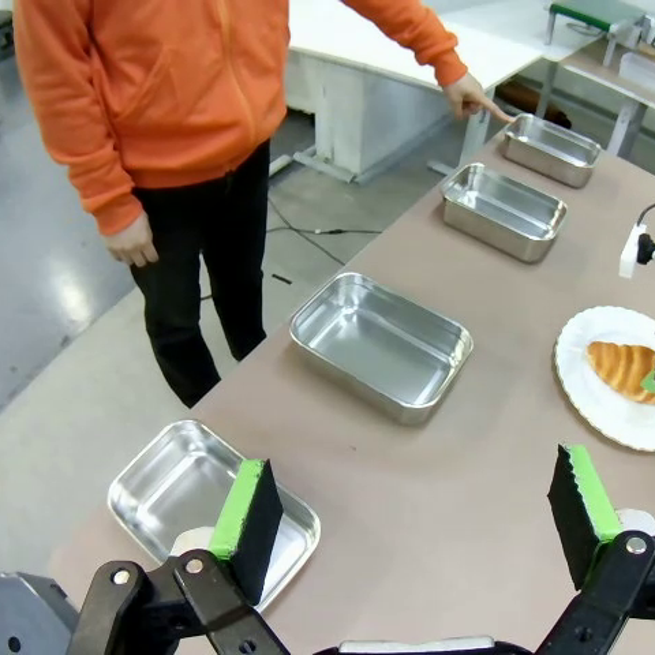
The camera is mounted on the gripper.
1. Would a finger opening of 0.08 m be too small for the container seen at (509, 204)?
Yes.
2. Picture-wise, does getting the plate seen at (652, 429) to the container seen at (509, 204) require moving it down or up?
up
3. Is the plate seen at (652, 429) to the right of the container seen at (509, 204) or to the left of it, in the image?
right
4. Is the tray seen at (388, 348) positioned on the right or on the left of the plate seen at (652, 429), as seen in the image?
left
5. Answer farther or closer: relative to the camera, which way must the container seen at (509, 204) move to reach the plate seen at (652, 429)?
closer
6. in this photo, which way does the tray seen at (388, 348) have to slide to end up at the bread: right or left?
right
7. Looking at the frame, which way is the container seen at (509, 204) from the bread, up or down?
up
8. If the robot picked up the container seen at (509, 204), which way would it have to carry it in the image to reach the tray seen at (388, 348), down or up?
down
